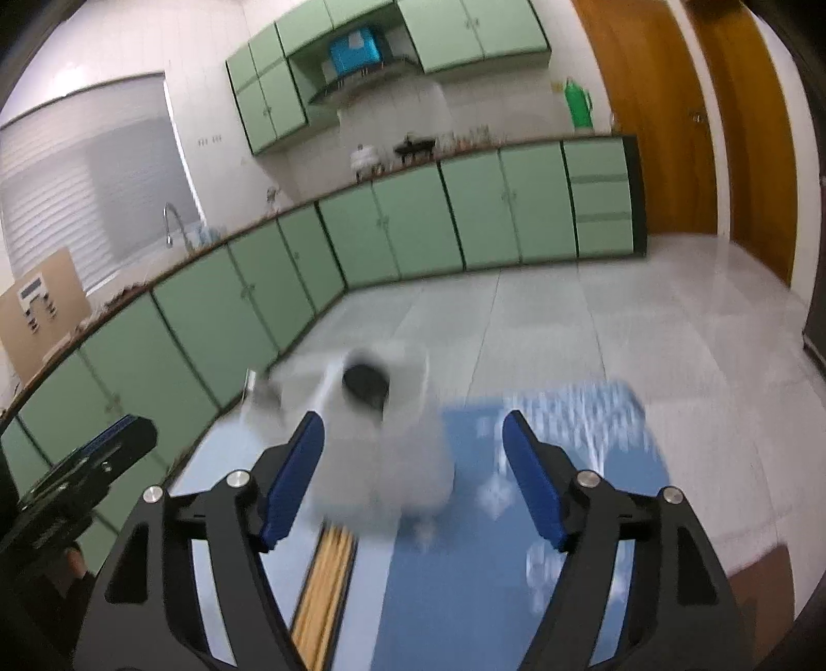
<question>Find a blue mat. Give the pixel, then the depth in meters. Write 'skip' for anything that's not in the picture.</question>
<answer>(606, 451), 0.227 metres</answer>
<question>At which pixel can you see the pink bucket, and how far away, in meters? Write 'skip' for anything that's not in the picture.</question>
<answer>skip</answer>
